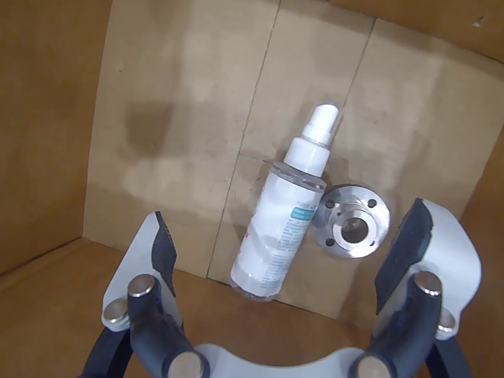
I'm wondering whether the white spray bottle at pixel 284,214 is less wide than 6.9cm. (yes/no)
yes
The length of the white spray bottle at pixel 284,214 is what in centimeters? No need to be exact. Just the number.
13
Depth reading at the round metal flange at pixel 353,228 in centimeters? No need to be exact. Just the number.
18
Find the depth of the white spray bottle at pixel 284,214. [centimeters] No need to be exact. Just the number.
15
What's the distance between the white spray bottle at pixel 284,214 and the round metal flange at pixel 353,228 in centimeters? No need to be exact. Just the number.
6
